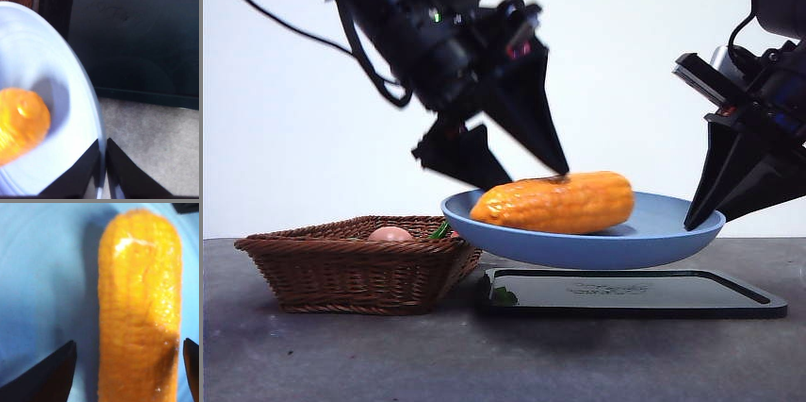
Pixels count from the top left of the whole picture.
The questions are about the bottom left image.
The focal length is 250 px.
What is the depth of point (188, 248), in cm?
20.8
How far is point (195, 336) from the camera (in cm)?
20.8
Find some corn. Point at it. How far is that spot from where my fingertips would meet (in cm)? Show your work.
Where the fingertips would meet: pixel (132, 346), depth ≈ 12.3 cm
Corn: pixel (140, 319), depth ≈ 12.6 cm
Forward = object depth − fingertip depth = 12.6 − 12.3 = 0.3 cm
Right of the fingertips ≈ 0.4 cm
Down from the fingertips ≈ -1.3 cm
Distance = √(forward² + right² + down²) = √(0.3² + 0.4² + (-1.3)²) = 1.4 cm
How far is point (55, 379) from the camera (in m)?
0.095
